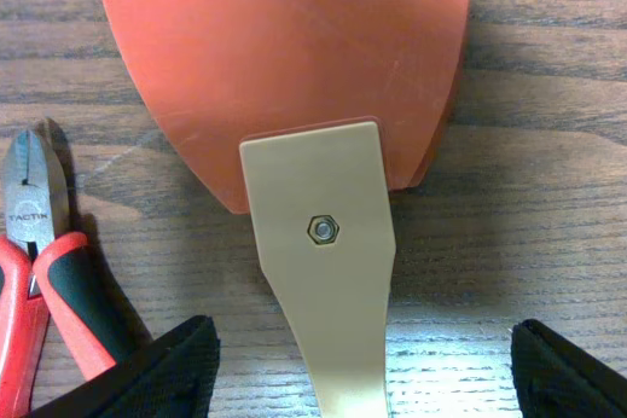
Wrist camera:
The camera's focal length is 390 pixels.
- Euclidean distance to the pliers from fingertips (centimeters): 8.3
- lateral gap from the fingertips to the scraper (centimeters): left: 1.7
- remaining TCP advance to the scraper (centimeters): 2.9
